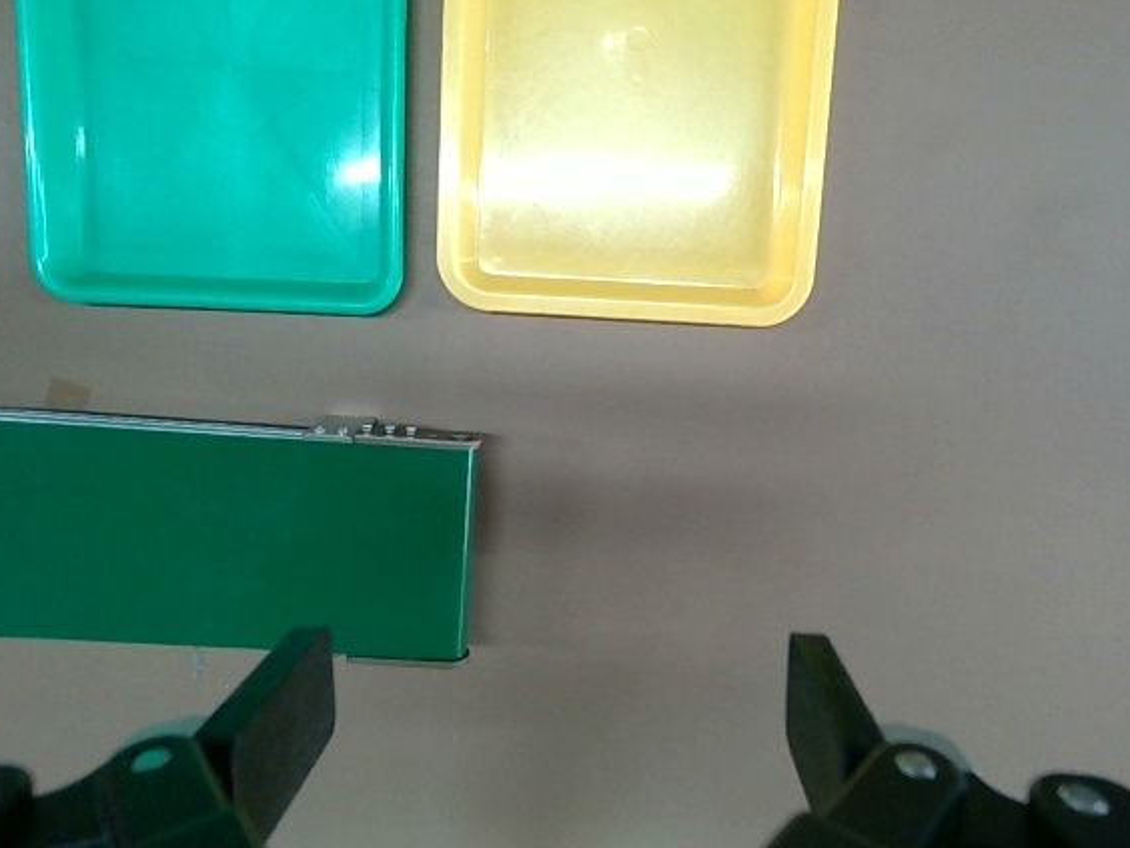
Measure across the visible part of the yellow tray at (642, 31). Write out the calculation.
True size ≈ 26.3 cm
Opposite edges: (444, 94), (828, 106)
Apparent size = √((828 − 444)² + (106 − 94)²) = 384 px
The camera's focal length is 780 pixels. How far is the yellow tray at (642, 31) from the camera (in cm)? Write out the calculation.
Depth = focal length × true size ÷ apparent size = 780 × 26.3 ÷ 384 = 53.4 cm
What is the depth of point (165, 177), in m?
0.545
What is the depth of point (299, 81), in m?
0.540
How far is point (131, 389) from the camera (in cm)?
56.3
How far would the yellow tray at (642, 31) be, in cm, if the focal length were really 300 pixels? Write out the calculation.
Depth = focal length × true size ÷ apparent size = 300 × 26.3 ÷ 384 = 20.5 cm
